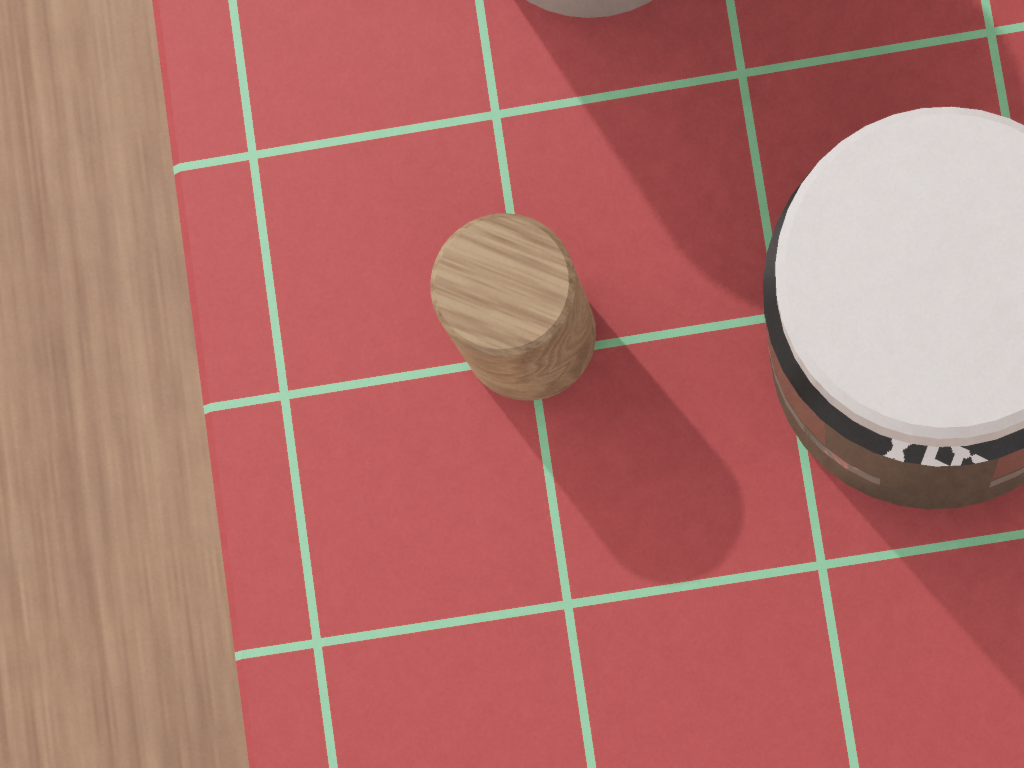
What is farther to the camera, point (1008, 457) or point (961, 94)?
point (961, 94)

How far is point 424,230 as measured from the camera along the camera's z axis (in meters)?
0.755

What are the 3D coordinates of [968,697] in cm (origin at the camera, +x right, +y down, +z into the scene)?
(10.5, 7.2, 72.3)

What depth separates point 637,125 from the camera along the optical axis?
2.473 ft

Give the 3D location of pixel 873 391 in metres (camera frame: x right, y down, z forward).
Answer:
(0.074, 0.002, 0.642)

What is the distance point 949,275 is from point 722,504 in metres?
0.112

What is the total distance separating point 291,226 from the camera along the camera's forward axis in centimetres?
75.8

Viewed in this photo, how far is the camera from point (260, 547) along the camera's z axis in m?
0.746

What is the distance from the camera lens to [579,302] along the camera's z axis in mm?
699

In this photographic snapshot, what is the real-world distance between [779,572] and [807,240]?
0.364 feet

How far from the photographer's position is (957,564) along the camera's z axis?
72.8cm

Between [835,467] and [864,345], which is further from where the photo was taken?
[835,467]

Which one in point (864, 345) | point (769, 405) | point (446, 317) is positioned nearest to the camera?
point (864, 345)

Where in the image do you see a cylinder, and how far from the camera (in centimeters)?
(514, 306), 68.7 centimeters

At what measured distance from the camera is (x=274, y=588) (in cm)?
74.4

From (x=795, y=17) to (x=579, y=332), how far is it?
0.335 feet

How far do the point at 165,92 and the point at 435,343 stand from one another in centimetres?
9.3

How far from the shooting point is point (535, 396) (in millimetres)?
739
